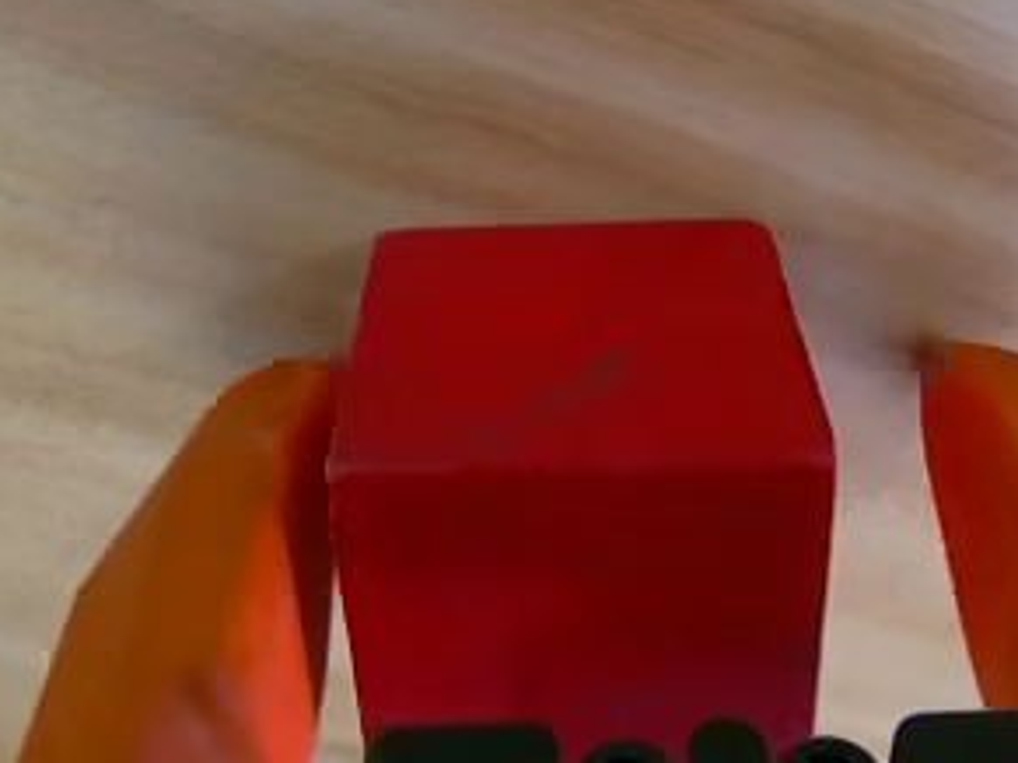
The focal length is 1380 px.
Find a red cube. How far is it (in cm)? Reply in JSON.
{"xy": [578, 470], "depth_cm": 10.5}
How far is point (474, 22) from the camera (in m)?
0.129
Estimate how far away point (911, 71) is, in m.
0.131
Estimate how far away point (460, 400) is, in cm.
11.2
